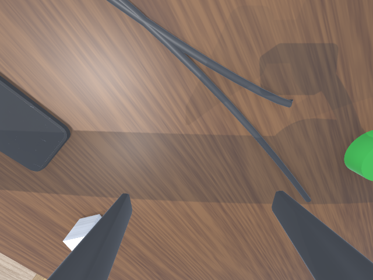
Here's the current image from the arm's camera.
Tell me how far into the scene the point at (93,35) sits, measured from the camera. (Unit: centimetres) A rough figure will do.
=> Along the camera's viewing axis, the point at (93,35) is 13 centimetres out.
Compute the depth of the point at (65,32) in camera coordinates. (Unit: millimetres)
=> The point at (65,32) sits 129 millimetres from the camera.
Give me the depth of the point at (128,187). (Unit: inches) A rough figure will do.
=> The distance between the lens and the point at (128,187) is 8 inches.
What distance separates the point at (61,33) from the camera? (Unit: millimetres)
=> The range from the camera to the point at (61,33) is 129 millimetres.
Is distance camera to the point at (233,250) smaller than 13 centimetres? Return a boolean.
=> False
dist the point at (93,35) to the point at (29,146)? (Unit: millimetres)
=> The point at (29,146) lies at a distance from the point at (93,35) of about 136 millimetres.
